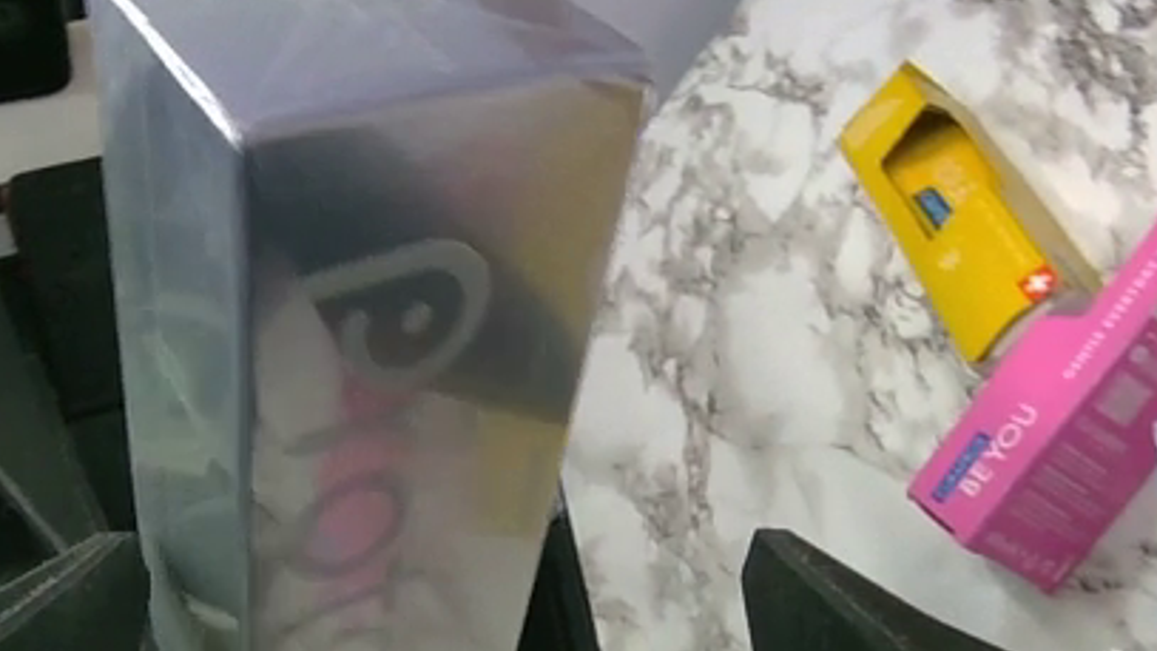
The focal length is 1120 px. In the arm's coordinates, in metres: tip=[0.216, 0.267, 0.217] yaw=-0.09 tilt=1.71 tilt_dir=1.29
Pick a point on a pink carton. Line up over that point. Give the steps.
Pink carton: pixel (1041, 459)
Spot straight below the gripper: (439, 554)
Gap right in the picture ≈ 0.026 m
Gap up in the picture ≈ 0.116 m
Picture right, in the arm's axes = (cos(yaw), sin(yaw)) = (cos(-0.09), sin(-0.09)) = (0.996, -0.090)
Picture up, in the arm's axes = (-sin(yaw), cos(yaw)) = (0.090, 0.996)
Move = gap right · picture right + gap up · picture up = 0.026 · (0.996, -0.090) + 0.116 · (0.090, 0.996) = (0.036, 0.113) m
New position = tip + move = (0.216, 0.267) + (0.036, 0.113) = (0.252, 0.380) m
Distance to move = √(0.036² + 0.113²) = 0.119 m
Lined up before the move (within 0.02 m)? 0.119 ≥ 0.02, so no
